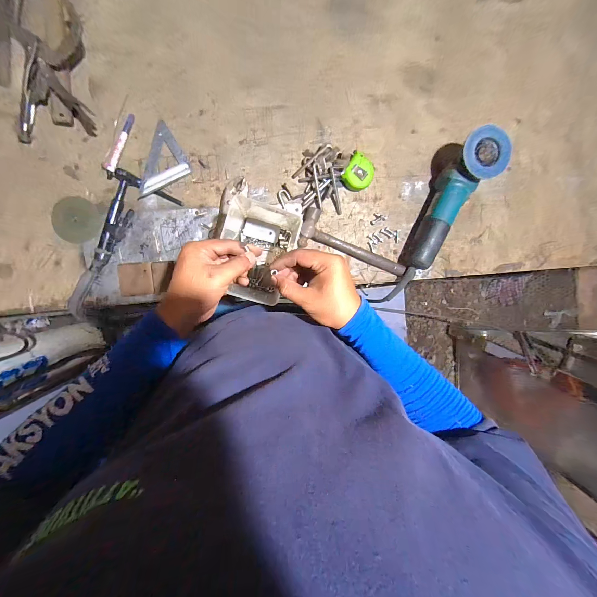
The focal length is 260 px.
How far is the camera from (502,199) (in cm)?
59.2

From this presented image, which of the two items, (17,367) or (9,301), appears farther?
(17,367)

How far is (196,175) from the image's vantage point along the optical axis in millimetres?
553

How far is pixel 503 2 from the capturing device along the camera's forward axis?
51.4cm

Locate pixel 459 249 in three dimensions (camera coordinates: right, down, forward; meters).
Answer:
(0.384, -0.116, 0.610)

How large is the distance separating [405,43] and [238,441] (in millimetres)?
761

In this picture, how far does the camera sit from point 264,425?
193mm

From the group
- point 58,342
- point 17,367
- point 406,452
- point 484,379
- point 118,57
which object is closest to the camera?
point 406,452

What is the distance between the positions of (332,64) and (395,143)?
0.21 meters

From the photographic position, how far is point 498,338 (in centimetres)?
145.0

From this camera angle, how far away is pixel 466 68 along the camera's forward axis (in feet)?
1.79

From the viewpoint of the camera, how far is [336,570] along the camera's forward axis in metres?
0.12

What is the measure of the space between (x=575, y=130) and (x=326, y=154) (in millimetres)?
563

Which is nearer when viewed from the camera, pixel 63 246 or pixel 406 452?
pixel 406 452

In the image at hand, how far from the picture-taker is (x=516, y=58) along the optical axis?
0.54 metres

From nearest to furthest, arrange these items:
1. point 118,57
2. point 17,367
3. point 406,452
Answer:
1. point 406,452
2. point 118,57
3. point 17,367

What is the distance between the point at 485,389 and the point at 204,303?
68.51 inches

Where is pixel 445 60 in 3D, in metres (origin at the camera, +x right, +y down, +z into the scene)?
(0.308, -0.500, 0.537)

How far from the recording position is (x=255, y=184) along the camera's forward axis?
22.24 inches

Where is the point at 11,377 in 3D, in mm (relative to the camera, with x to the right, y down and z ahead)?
(-967, 267, 863)

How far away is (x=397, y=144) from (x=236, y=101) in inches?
14.24

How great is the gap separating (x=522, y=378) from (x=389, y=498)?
1811mm

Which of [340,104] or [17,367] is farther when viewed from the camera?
[17,367]
